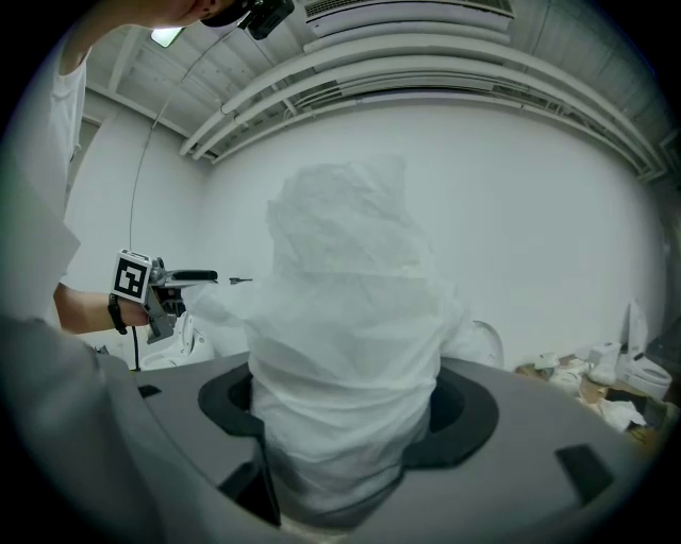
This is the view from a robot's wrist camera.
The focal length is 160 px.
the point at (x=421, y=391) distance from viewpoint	62 mm
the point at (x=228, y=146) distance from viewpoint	1586 mm
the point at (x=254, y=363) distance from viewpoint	71 mm
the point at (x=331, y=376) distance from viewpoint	62 mm
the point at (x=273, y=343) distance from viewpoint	66 mm
